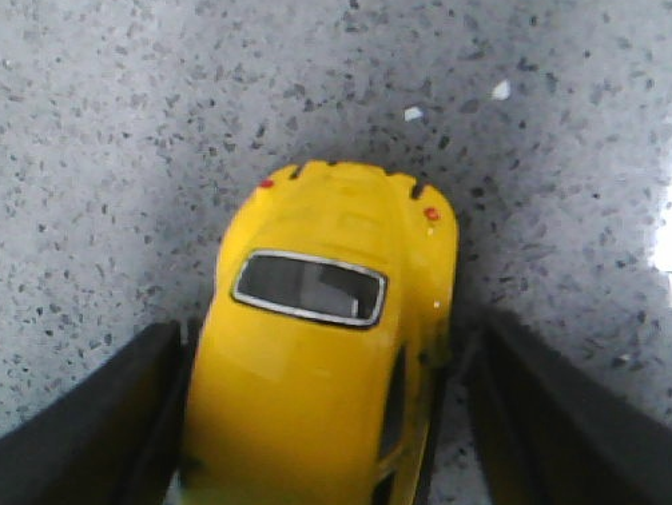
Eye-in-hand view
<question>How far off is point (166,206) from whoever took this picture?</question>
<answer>About 0.152 m from the camera.</answer>
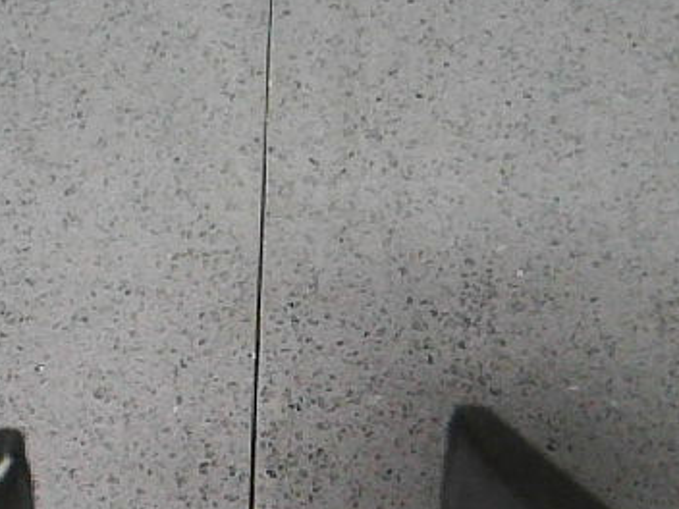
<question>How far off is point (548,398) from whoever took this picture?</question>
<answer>About 0.348 m from the camera.</answer>
